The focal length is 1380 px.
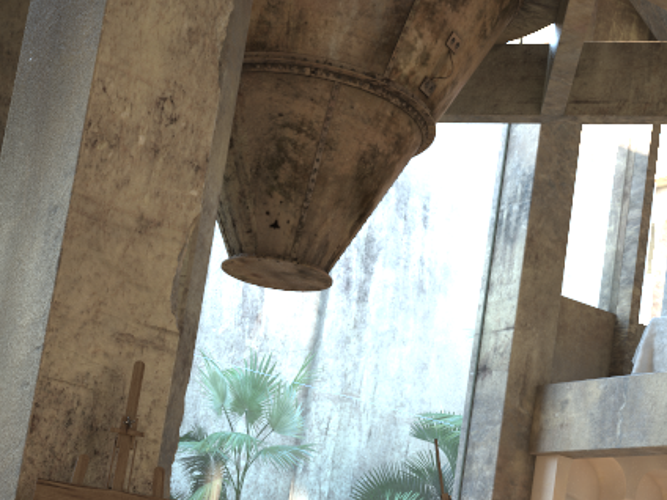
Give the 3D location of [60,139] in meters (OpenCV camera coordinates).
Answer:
(-1.23, -0.50, 6.31)

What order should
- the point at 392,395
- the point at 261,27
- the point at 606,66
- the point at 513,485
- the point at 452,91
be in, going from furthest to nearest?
1. the point at 392,395
2. the point at 513,485
3. the point at 606,66
4. the point at 452,91
5. the point at 261,27

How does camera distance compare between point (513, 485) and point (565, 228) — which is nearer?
point (513, 485)

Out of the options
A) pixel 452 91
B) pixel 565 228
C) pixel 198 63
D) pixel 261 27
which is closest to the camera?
pixel 198 63

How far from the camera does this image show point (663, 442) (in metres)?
12.6

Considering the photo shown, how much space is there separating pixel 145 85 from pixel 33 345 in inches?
50.4

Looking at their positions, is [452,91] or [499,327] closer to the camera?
[452,91]

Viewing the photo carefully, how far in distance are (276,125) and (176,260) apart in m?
3.55

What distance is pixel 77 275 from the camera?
5.96 meters

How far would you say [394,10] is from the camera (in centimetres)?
963

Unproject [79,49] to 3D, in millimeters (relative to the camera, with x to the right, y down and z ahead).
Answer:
(-1158, -903, 6412)

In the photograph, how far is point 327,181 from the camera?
978cm

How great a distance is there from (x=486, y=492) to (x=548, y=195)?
3.20 meters

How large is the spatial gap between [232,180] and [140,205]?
3.70m

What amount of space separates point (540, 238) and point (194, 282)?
724cm

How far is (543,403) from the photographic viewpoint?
1408 centimetres

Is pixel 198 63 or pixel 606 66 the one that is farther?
pixel 606 66

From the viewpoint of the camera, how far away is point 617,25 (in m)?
15.8

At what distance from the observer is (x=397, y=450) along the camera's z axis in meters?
57.2

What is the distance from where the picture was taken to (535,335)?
14339 millimetres

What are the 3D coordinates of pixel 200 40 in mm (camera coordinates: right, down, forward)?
(-614, -954, 6507)

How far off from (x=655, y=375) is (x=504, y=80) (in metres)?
3.11

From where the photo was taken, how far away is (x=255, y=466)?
5470 centimetres
